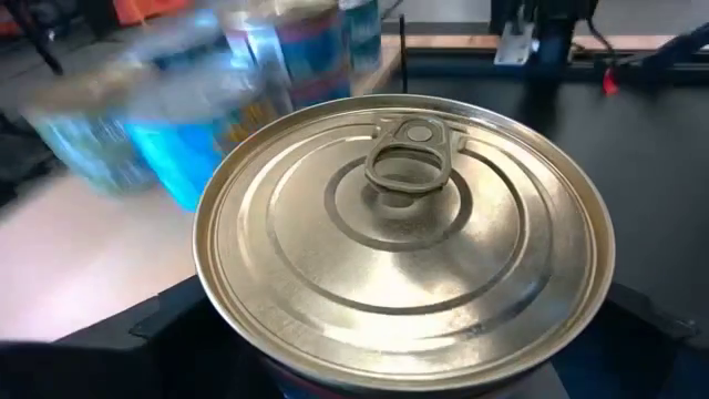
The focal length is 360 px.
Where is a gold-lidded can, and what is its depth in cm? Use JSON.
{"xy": [404, 223], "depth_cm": 7.8}
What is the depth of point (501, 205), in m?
0.082
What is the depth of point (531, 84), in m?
0.549
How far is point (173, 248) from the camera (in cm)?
20.0
